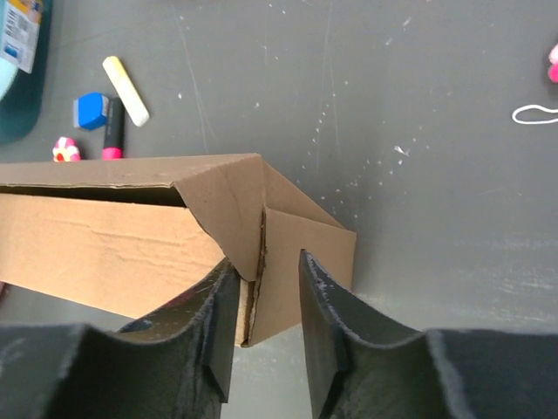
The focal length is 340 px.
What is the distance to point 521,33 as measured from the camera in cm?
27.4

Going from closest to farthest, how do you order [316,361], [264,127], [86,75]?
[316,361] → [264,127] → [86,75]

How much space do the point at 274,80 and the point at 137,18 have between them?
0.26 metres

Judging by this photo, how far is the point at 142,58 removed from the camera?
45.9cm

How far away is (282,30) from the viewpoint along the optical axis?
37.0 centimetres

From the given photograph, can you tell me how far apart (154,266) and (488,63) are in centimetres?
30.2

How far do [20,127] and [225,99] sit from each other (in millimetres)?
378

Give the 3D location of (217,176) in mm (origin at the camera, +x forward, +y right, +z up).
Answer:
(129, -23, 13)

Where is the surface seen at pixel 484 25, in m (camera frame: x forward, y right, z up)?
(0.286, 0.174, 0.158)

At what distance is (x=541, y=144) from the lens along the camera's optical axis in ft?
0.85

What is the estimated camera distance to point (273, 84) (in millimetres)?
367

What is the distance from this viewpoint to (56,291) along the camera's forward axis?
7.83 inches

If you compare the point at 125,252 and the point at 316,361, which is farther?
the point at 125,252

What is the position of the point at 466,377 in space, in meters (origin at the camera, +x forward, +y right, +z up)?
(0.032, 0.018, -0.016)

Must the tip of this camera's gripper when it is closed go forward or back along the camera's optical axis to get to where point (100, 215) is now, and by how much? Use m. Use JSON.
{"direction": "forward", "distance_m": 0.041}

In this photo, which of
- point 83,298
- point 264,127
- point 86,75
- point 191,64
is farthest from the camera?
point 86,75

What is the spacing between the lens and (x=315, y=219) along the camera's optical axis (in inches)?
8.74

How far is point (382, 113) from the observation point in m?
0.31

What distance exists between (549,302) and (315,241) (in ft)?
0.61

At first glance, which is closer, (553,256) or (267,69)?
(553,256)

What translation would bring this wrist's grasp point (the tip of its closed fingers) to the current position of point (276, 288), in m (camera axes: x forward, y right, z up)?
(0.017, 0.003, -0.017)

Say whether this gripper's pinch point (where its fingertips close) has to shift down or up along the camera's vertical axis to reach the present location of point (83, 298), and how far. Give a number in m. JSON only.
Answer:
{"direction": "down", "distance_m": 0.028}

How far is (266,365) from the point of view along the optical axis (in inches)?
13.13

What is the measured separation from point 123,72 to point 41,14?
0.23 meters

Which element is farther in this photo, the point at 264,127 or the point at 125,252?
the point at 264,127

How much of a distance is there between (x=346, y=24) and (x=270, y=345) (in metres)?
0.33

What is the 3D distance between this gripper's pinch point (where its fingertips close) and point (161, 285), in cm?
5.8
